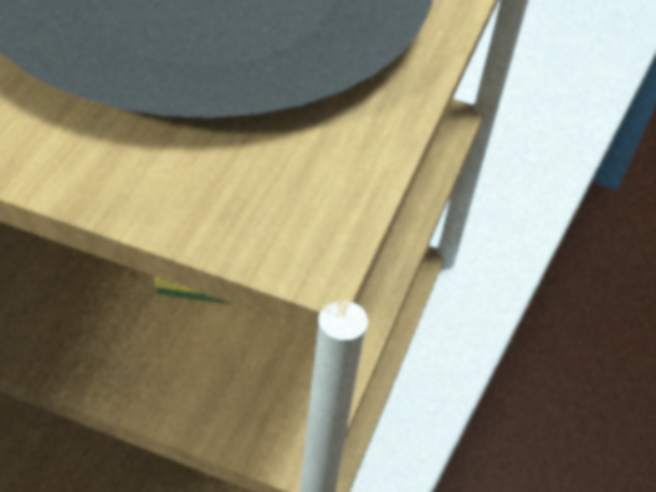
Operator: Find which of pixel (x=121, y=164) and pixel (x=394, y=348) lies farther from the camera. Answer in a sentence.
Robot: Pixel (x=394, y=348) sits farther back.
Operator: From where the camera stands, is pixel (x=28, y=81) or pixel (x=514, y=379) closer? Answer in a sentence.
Robot: It's pixel (x=28, y=81).
Operator: Say the depth of pixel (x=283, y=64). In centimetres, please. Tell me briefly.
Robot: Approximately 46.2 cm.
Operator: Looking at this photo, what's the depth of pixel (x=350, y=57), in centimetres? Tell me briefly.
Robot: Close to 46.3 cm.
Operator: Tell me how far into the scene pixel (x=447, y=265) sits, measured from the camera. In centimetres, please. Tell me briefly.
Robot: 83.5 cm.
